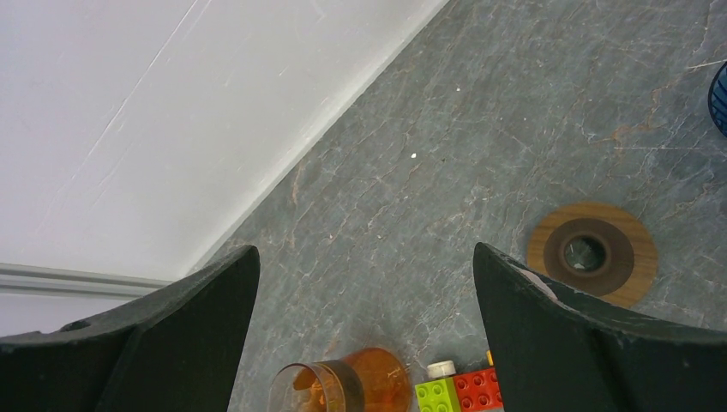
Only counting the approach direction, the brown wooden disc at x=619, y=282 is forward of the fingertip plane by 0.06m.
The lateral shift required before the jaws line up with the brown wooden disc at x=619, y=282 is 0.21m right.
